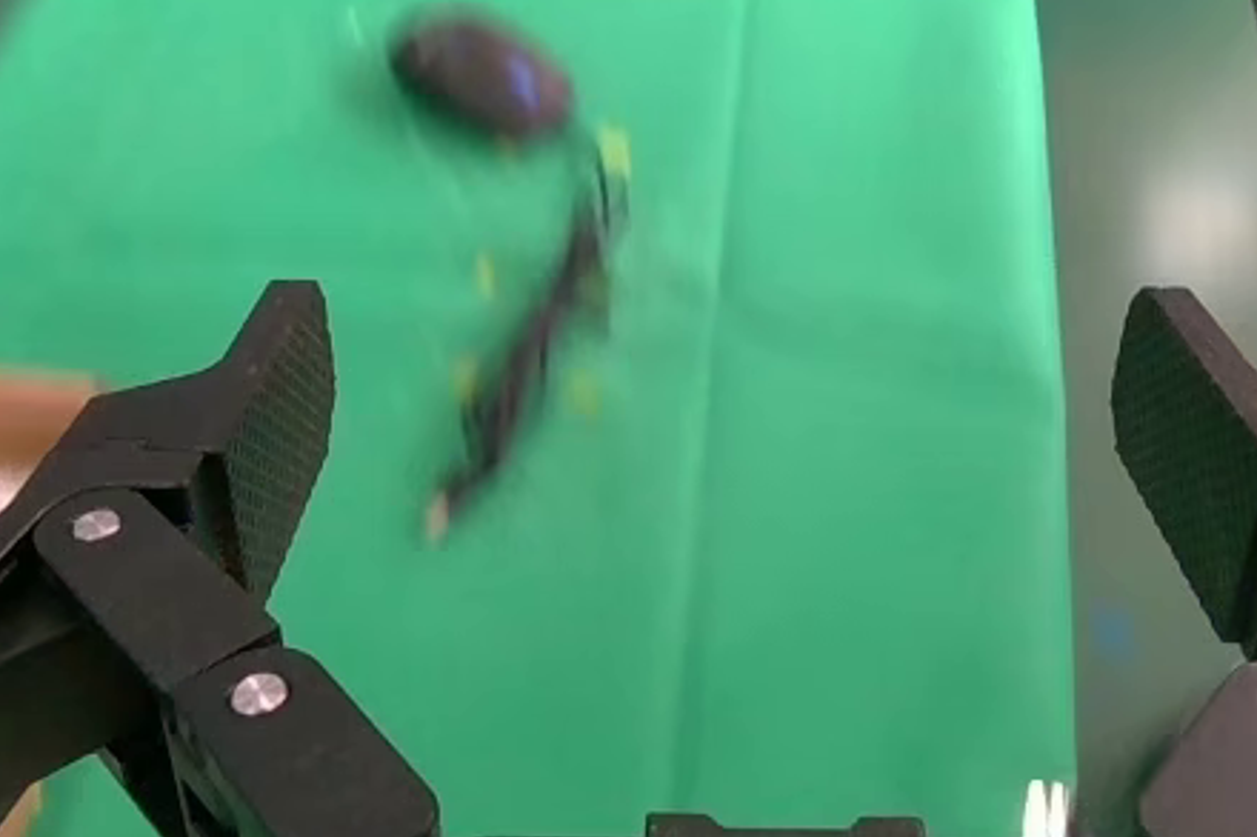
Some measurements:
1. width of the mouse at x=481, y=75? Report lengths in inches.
Looks like 2 inches.
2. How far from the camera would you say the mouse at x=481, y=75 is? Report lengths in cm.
About 63 centimeters.
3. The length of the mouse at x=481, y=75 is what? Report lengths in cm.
Probably 10 centimeters.
